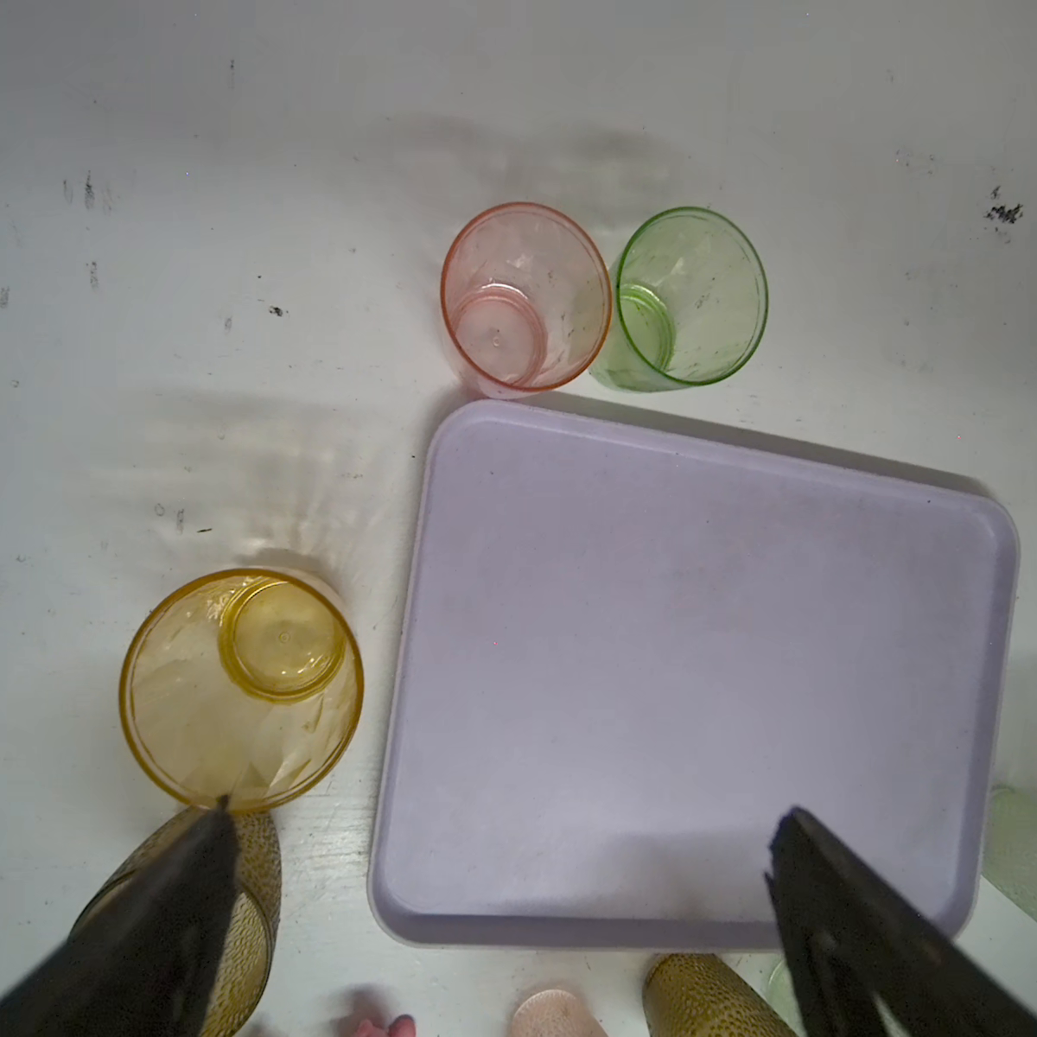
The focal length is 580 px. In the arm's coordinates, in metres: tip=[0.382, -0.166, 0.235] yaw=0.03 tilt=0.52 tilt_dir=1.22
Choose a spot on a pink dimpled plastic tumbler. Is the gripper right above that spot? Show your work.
Pink dimpled plastic tumbler: at (518, 333)
Where the gripper would land: (407, 615)
Gap right in the image ≈ 0.059 m
Gap up in the image ≈ 0.142 m
Image right, in the arm's axes = (cos(yaw), sin(yaw)) = (cos(0.03), sin(0.03)) = (1.000, 0.030)
Image up, in the arm's axes = (-sin(yaw), cos(yaw)) = (-0.030, 1.000)
Move = gap right × image right + gap up × image up = 0.059 × (1.000, 0.030) + 0.142 × (-0.030, 1.000) = (0.055, 0.144) m
Goal = tip + move = (0.382, -0.166) + (0.055, 0.144) = (0.437, -0.022) m
Distance to move = √(0.055² + 0.144²) = 0.154 m
Lined up (within 0.02 m)? 0.154 ≥ 0.02, so no
